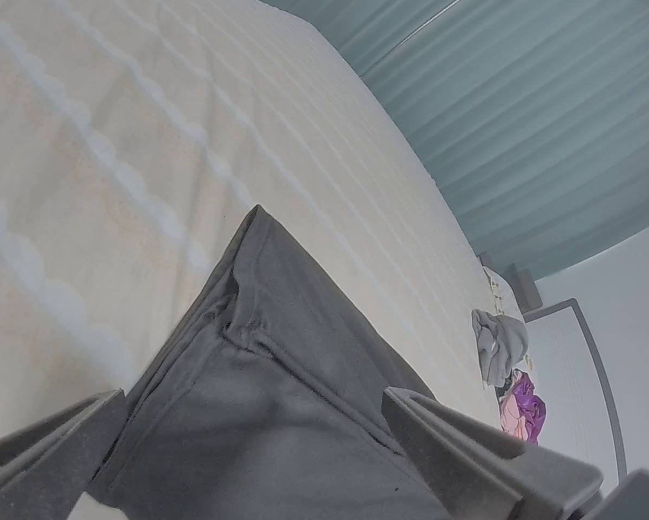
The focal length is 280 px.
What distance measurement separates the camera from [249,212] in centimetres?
19.9

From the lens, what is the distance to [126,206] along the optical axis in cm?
12.7

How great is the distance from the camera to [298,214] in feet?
0.85

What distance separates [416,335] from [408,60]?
1476 mm

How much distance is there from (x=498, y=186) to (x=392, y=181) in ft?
4.26

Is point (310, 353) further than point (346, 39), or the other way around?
point (346, 39)

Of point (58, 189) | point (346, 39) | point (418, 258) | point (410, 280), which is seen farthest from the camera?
point (346, 39)

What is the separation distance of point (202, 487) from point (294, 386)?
0.08 meters

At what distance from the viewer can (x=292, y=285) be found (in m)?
0.19

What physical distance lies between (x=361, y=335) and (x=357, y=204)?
0.669 ft

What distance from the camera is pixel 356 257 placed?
1.033 ft

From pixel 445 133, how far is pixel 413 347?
1.46 meters

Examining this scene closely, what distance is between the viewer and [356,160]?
1.532 feet

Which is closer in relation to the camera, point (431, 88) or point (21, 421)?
point (21, 421)

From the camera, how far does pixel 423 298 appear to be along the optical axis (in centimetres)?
44.5

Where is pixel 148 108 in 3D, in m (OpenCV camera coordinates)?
(-0.123, -0.114, 0.163)

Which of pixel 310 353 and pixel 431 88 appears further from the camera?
pixel 431 88

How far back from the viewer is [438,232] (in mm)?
781

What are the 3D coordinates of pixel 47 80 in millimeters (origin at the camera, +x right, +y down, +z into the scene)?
(-166, -118, 101)

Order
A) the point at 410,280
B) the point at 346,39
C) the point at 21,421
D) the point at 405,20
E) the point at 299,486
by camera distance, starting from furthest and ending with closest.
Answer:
the point at 346,39 > the point at 405,20 > the point at 410,280 > the point at 299,486 > the point at 21,421

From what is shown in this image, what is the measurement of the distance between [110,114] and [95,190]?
64 millimetres

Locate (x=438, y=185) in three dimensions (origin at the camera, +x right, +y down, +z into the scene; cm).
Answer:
(68.1, -43.0, 162.1)

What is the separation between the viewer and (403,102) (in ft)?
4.63
